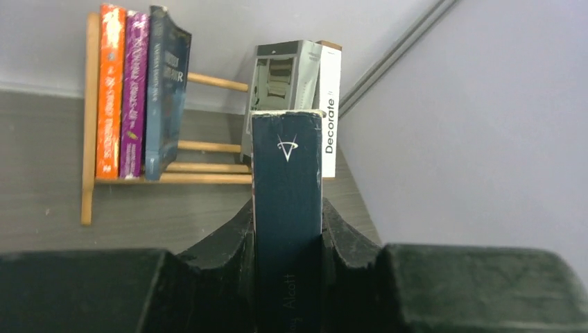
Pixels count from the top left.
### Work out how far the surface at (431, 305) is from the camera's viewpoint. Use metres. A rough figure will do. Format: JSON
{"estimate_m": 0.03}

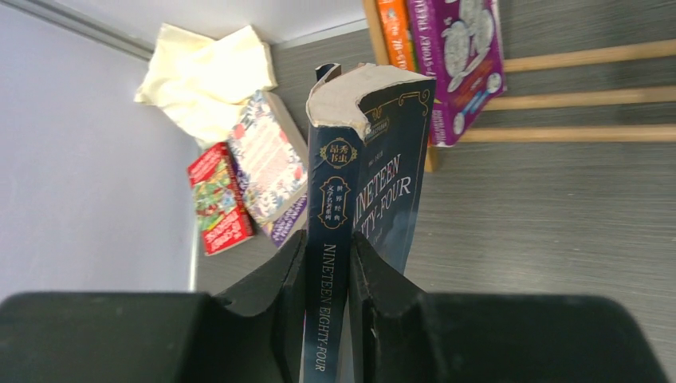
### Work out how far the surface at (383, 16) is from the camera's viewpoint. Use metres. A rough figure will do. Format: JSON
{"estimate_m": 0.31}

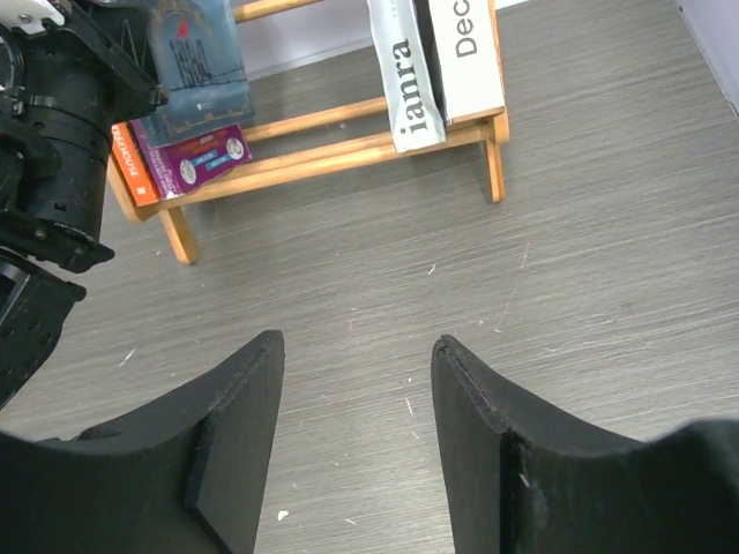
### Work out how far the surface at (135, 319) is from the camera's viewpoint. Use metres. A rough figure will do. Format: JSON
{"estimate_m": 0.55}

